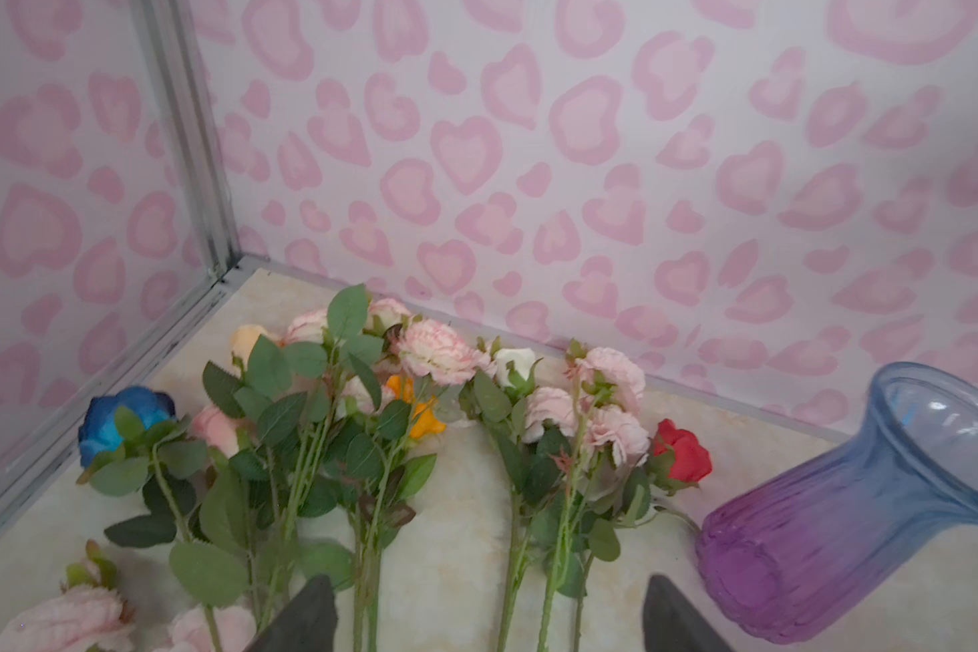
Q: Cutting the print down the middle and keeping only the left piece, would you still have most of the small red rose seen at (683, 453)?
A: no
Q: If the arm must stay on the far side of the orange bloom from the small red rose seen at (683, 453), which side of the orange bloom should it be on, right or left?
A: left
